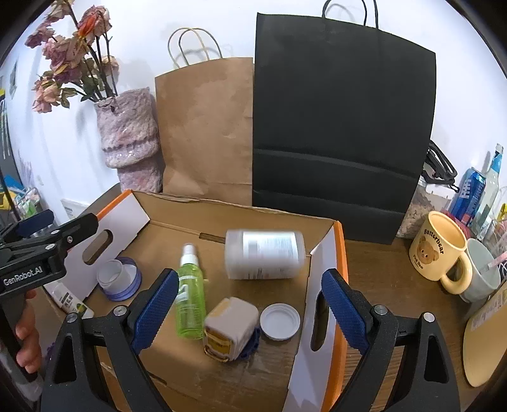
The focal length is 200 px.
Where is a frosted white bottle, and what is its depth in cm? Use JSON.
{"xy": [265, 254], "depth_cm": 20.2}
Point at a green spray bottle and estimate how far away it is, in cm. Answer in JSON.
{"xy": [190, 301], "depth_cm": 17.3}
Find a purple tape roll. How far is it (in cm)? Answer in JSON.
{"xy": [136, 280], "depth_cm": 21.0}
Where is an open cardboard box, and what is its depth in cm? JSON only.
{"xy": [320, 254], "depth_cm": 22.5}
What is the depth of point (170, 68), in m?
0.289
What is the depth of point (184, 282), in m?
0.192
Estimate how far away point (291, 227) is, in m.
0.239
